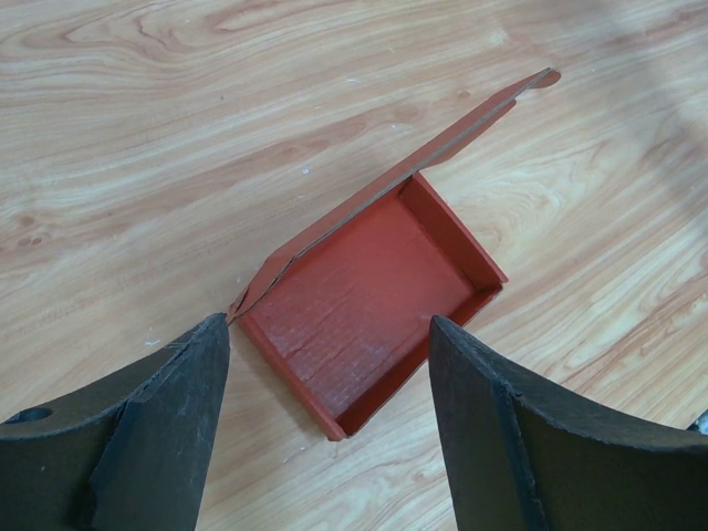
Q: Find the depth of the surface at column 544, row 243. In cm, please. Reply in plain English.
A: Approximately 31.7 centimeters.
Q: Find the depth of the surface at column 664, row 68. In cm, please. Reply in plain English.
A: Approximately 40.9 centimeters.
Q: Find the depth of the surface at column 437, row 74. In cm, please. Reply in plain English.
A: Approximately 33.0 centimeters.
